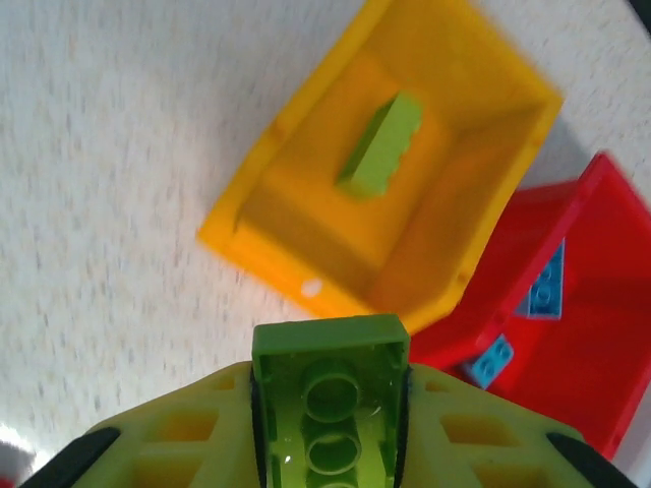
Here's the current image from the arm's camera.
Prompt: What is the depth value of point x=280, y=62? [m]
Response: approx. 0.249m

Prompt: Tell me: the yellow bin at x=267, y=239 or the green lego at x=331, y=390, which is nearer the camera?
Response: the green lego

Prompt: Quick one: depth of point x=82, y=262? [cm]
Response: approx. 21.0cm

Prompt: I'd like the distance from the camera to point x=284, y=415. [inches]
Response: approx. 3.1in

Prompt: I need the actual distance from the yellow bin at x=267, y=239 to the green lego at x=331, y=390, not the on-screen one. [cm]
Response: approx. 12.8cm

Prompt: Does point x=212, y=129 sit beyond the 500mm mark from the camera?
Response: no

